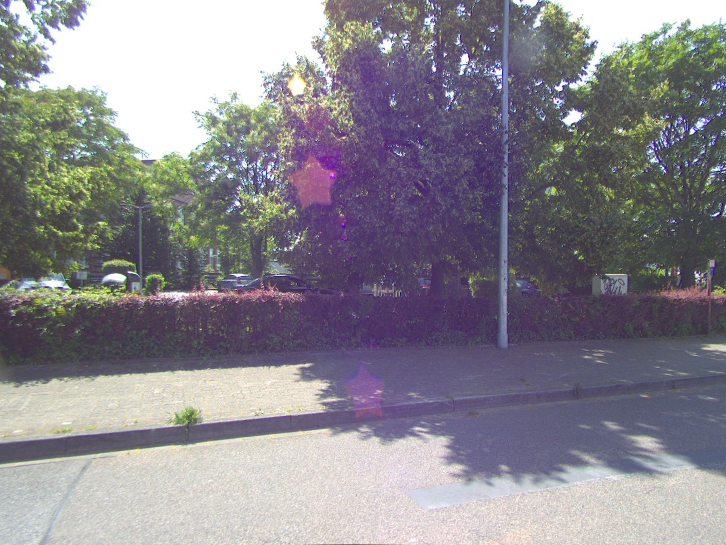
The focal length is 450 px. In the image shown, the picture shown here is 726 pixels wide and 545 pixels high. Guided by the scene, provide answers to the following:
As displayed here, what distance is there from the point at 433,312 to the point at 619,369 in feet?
10.8

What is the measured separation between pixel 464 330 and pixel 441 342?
0.61 metres

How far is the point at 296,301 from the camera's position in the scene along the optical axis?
25.9ft

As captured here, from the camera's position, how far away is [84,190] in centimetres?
912

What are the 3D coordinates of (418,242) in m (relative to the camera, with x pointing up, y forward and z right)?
(0.61, 9.71, 1.19)

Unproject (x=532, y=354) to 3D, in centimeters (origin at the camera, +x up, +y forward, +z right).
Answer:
(-146, 830, 313)

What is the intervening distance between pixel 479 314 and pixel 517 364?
196 cm

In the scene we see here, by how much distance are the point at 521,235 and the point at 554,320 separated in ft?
8.65

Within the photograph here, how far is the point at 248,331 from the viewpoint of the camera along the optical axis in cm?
757

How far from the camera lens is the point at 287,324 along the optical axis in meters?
7.83

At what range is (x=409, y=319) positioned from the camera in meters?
8.72

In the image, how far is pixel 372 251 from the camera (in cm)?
944

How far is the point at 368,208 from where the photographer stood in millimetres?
8270

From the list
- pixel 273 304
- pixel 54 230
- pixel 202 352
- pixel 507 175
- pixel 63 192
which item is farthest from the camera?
pixel 507 175

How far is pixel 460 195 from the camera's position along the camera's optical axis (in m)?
8.84

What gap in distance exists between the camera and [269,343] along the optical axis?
25.2ft

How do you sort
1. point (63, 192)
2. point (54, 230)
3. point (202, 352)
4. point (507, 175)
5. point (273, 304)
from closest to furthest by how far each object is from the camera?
point (202, 352) < point (273, 304) < point (54, 230) < point (63, 192) < point (507, 175)

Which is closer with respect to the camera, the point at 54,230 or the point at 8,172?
the point at 8,172

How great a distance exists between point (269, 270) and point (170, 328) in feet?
118

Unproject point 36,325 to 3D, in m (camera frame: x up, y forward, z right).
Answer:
(-0.73, 6.30, -4.67)

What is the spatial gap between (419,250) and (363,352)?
272cm

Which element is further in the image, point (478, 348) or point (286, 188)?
point (286, 188)
